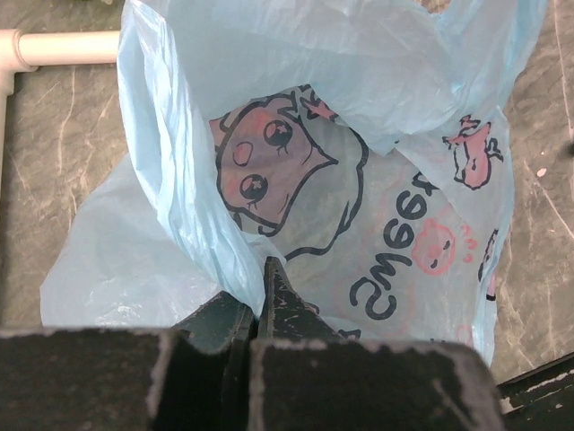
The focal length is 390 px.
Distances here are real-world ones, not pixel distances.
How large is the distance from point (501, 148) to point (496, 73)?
6.1 centimetres

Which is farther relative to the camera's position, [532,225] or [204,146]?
[532,225]

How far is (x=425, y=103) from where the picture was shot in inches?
9.37

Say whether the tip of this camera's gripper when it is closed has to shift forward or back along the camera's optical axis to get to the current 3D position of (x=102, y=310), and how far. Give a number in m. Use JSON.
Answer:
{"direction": "forward", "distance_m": 0.103}

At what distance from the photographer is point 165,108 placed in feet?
0.358

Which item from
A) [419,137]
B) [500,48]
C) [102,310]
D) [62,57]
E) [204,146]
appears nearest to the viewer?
[204,146]

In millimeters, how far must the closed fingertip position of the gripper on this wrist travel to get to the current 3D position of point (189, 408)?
106

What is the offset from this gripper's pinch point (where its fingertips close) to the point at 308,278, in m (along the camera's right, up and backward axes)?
(0.025, -0.031, -0.154)

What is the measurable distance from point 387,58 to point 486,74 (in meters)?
0.060

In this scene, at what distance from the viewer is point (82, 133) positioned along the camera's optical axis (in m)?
0.333

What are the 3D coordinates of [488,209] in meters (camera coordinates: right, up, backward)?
(0.143, 0.004, -0.274)

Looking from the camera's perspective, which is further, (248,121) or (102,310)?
(248,121)

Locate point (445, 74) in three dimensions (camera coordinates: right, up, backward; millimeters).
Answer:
(92, 81, -224)

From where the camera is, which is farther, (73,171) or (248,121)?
(73,171)

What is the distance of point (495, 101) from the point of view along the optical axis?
24.2cm

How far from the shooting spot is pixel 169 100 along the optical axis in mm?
108

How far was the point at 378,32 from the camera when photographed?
0.207 m

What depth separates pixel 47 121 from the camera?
1.103 ft

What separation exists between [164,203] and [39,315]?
290 mm

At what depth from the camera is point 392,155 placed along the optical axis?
0.298 meters

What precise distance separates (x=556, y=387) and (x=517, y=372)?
1.18 inches

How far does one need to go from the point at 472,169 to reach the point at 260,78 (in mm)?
164

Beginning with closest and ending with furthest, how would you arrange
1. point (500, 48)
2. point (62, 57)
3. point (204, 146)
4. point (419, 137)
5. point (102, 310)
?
point (204, 146), point (500, 48), point (102, 310), point (419, 137), point (62, 57)

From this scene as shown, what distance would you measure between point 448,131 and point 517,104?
9.4 cm

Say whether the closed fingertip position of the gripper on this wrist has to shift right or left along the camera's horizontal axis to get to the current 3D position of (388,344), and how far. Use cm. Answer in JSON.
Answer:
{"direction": "right", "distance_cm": 1.7}

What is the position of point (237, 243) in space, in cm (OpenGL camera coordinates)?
(-1.4, -0.8, -10.7)

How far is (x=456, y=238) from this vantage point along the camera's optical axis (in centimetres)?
28.7
